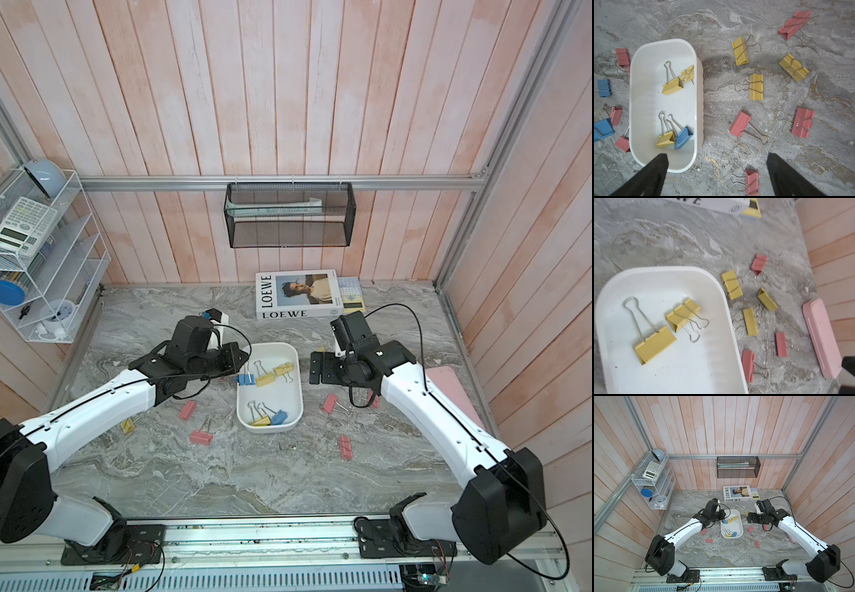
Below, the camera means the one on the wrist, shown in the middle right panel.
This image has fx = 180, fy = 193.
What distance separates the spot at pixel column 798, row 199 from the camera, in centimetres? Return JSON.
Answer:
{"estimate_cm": 67.4}
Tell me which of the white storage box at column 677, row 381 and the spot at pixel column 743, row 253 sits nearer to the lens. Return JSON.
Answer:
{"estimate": "white storage box at column 677, row 381"}
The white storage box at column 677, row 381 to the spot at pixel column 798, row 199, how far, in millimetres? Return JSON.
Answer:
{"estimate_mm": 689}
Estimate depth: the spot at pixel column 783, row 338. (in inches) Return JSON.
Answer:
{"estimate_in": 16.1}
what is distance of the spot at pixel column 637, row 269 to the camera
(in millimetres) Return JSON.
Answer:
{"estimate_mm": 182}
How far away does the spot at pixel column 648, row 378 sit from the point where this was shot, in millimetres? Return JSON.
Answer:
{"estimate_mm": 220}
